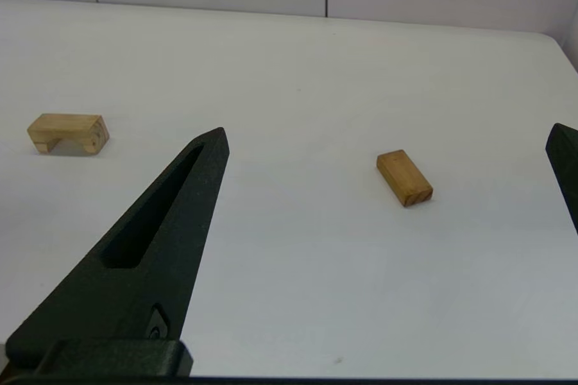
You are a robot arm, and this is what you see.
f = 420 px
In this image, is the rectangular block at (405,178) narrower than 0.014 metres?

no

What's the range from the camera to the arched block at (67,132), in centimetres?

38.3 centimetres

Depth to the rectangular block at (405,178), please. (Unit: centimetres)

36.8 centimetres

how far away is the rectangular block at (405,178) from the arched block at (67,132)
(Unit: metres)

0.315 metres

